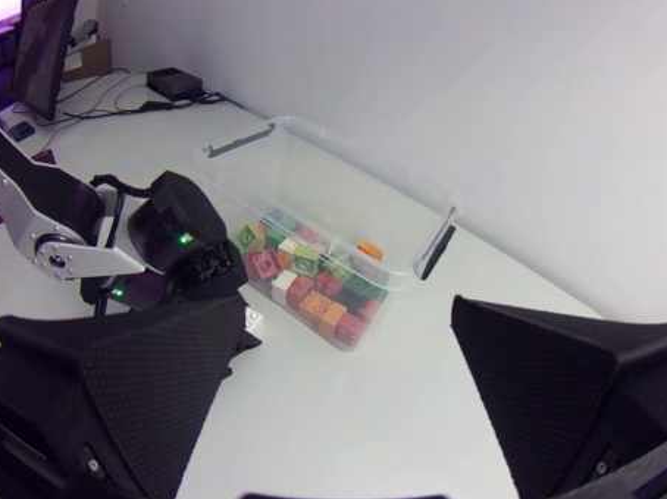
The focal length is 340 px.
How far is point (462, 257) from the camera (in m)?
0.578
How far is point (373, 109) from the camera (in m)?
0.683
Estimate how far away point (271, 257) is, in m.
0.371
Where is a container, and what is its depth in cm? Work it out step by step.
Position in the image: (338, 216)
Edge pixels: (255, 287), (359, 147)
Apparent span = √((359 − 255)² + (287 − 147)²) = 174 px
Real span ≈ 22.9 cm
Depth = focal length × real span ÷ apparent span = 340 × 22.9 ÷ 174 = 44.7 cm
